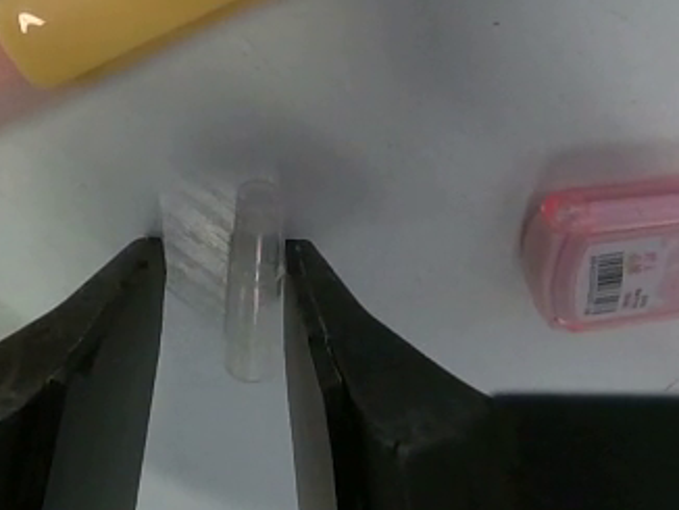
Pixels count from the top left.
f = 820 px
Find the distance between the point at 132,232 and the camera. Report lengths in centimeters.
Around 14.5 centimeters
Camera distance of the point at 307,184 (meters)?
Around 0.144 meters
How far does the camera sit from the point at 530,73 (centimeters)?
Around 13.8 centimeters
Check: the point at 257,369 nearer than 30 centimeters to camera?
Yes
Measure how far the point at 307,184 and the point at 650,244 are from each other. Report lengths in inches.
Around 2.3 inches
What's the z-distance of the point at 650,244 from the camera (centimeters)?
Around 14.7 centimeters
